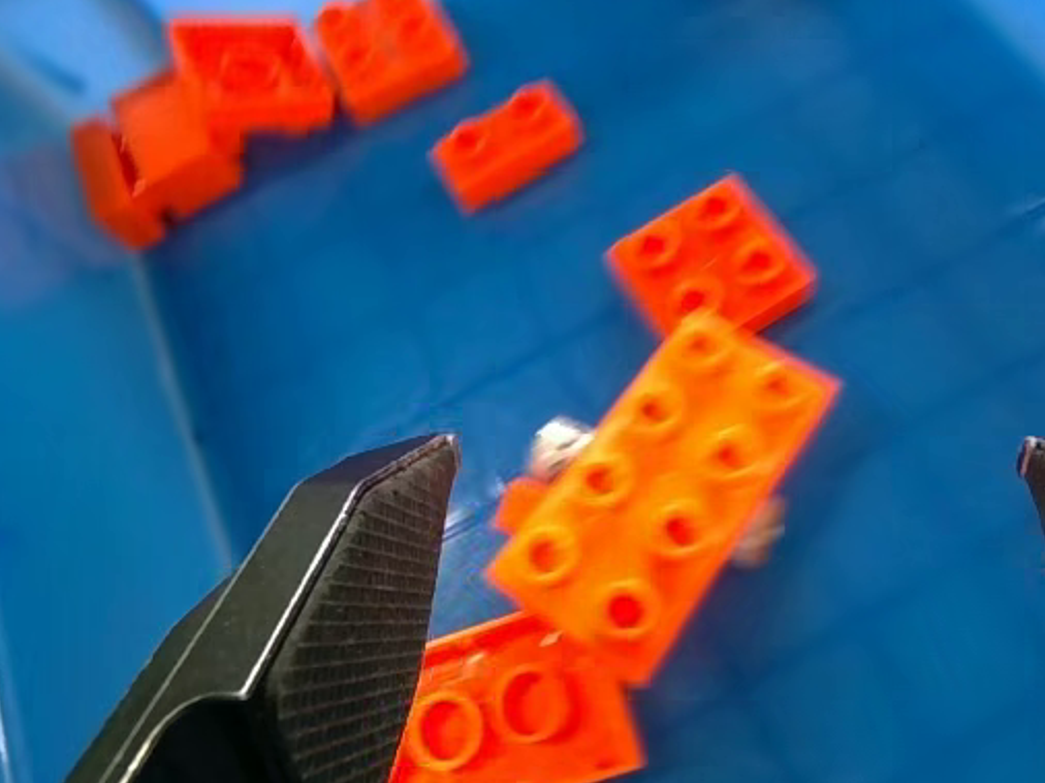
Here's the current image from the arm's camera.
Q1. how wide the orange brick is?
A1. 1.2 inches

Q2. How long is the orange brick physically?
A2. 2.5 inches

